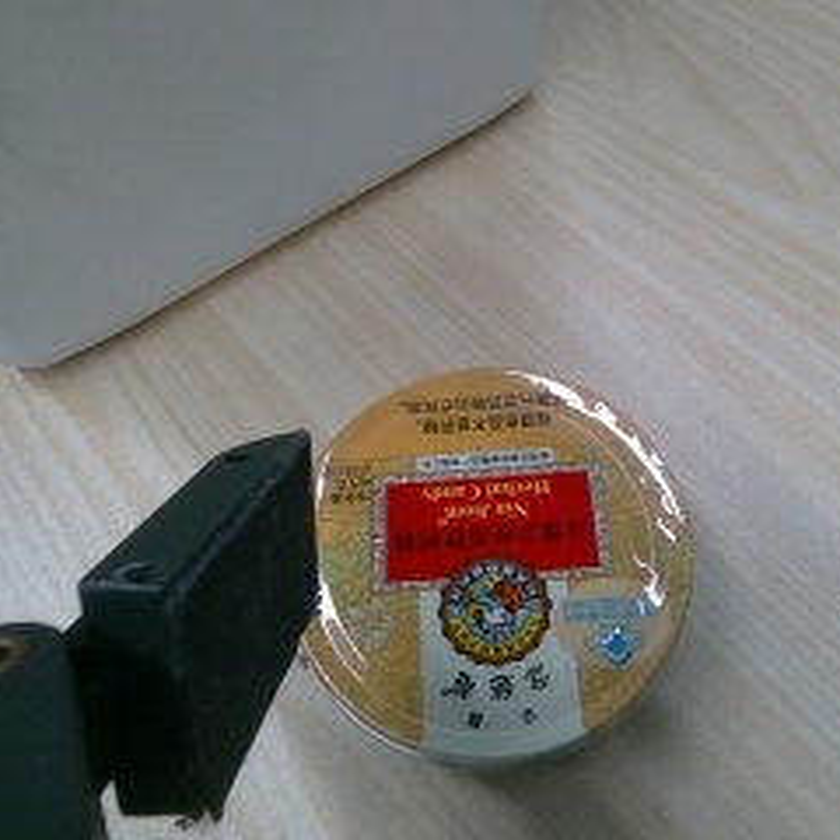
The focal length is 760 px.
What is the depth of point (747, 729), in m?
0.140
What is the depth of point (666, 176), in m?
0.204
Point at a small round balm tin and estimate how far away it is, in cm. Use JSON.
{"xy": [505, 568], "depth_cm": 13.1}
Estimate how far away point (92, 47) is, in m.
0.128
